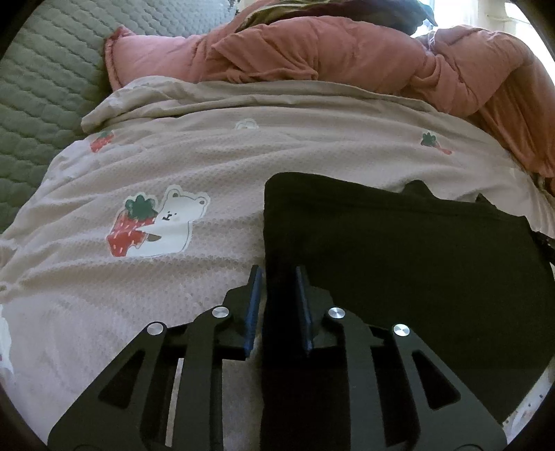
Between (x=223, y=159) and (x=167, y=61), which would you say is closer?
(x=223, y=159)

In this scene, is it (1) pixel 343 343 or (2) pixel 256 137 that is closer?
(1) pixel 343 343

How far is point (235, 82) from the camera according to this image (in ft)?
1.083

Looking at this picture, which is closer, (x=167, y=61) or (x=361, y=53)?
(x=361, y=53)

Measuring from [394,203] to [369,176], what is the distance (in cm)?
5.5

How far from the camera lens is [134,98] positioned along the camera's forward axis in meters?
0.295

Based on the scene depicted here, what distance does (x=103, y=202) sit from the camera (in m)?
0.169

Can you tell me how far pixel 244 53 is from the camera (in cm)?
29.4

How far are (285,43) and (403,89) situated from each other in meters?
0.261

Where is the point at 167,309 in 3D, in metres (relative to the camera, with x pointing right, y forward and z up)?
(-0.070, 0.116, -0.057)

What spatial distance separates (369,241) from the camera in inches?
5.33

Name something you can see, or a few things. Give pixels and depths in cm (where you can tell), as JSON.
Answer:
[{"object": "green quilted headboard", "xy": [37, 87]}, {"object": "heaped pink duvet", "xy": [347, 56], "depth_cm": 29.4}, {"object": "black garment", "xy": [399, 250], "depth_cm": 13.3}]

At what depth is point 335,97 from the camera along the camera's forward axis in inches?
12.98

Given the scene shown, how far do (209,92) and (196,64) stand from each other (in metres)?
0.111

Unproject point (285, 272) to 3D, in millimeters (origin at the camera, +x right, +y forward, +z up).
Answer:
(5, 124, -30)

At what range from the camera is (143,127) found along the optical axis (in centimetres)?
28.5

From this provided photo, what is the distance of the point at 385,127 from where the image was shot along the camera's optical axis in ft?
0.942

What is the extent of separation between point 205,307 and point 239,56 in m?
0.395
